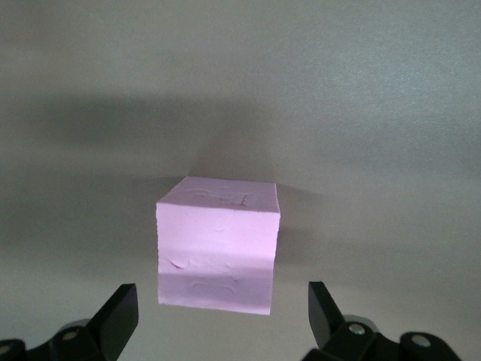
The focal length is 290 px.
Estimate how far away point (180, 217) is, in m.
0.150
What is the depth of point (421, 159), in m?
0.185
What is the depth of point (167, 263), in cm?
15.7
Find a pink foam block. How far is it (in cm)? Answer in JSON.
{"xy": [218, 225], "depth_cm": 14.9}
